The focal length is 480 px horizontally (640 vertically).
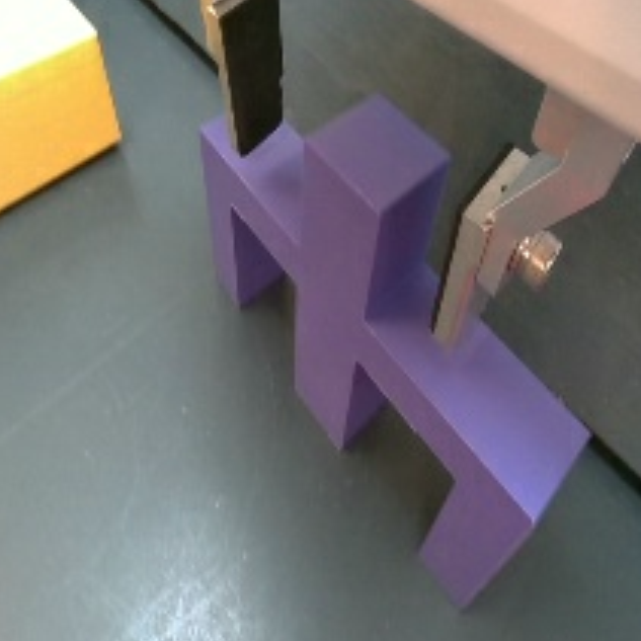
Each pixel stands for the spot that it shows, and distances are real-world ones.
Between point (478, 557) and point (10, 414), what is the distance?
18.9 centimetres

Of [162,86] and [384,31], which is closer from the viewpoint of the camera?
[384,31]

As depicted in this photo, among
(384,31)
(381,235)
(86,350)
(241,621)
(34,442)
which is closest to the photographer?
(381,235)

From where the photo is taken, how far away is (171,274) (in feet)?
0.785

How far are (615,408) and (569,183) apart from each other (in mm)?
138

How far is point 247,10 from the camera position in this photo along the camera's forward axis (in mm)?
145

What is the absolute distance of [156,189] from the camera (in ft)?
0.876

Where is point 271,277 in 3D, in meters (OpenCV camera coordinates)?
(-0.024, -0.016, 0.238)

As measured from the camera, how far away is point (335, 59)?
0.871ft

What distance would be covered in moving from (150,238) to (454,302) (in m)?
0.177

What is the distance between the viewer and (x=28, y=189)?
0.833ft

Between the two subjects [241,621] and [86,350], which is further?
[86,350]

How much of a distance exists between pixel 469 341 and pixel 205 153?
0.118m

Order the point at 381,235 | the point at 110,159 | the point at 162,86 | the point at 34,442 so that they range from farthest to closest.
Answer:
the point at 162,86 → the point at 110,159 → the point at 34,442 → the point at 381,235

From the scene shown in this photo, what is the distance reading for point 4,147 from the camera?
0.235 meters

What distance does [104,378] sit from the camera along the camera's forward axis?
21.0 cm

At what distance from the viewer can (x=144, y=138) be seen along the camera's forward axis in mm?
287

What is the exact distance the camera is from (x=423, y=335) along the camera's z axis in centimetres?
14.6

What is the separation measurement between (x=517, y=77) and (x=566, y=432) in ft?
0.454

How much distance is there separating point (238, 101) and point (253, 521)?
0.117m

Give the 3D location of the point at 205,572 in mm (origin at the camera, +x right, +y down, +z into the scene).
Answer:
(-43, 70, 175)

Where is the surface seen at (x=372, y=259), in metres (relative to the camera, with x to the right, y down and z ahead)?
(0.014, -0.013, 0.131)

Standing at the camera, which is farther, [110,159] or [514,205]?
[110,159]
